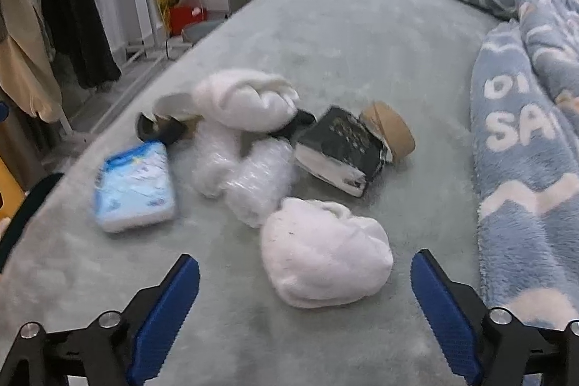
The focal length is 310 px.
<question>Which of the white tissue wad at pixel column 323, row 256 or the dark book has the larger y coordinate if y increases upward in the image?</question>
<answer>the dark book</answer>
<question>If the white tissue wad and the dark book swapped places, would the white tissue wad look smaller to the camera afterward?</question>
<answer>yes</answer>
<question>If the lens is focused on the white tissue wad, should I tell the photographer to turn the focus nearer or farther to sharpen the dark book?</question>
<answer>farther</answer>
